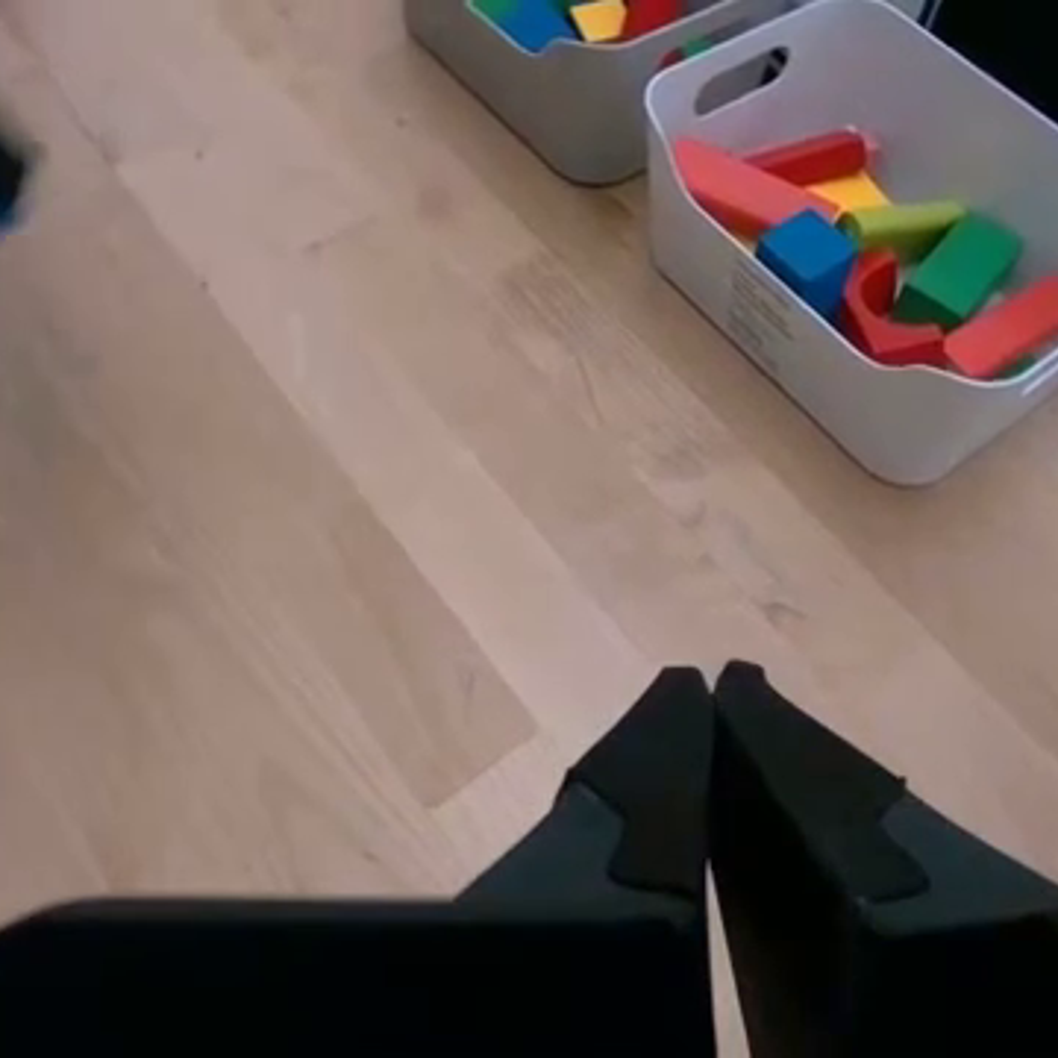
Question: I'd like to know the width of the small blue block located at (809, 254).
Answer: I'd say 35 mm.

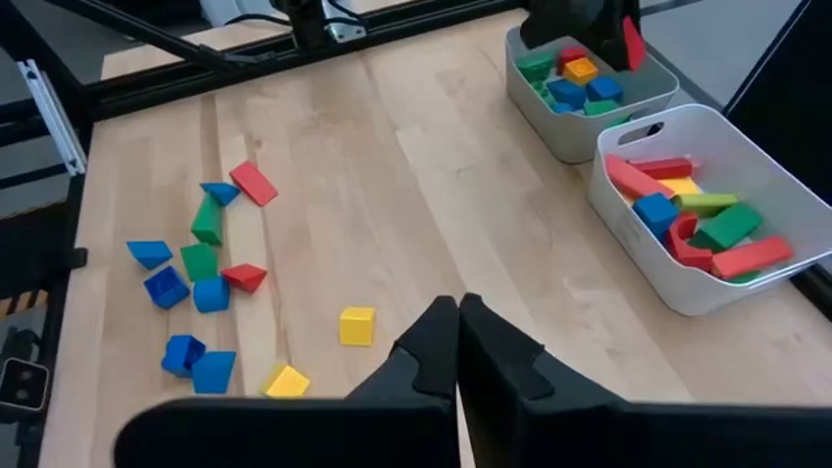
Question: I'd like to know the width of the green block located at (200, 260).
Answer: I'd say 35 mm.

